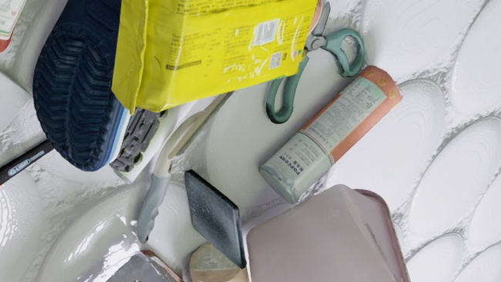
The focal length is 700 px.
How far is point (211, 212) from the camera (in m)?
0.901
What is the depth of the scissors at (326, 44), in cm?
92.6
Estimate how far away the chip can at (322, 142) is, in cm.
97.8
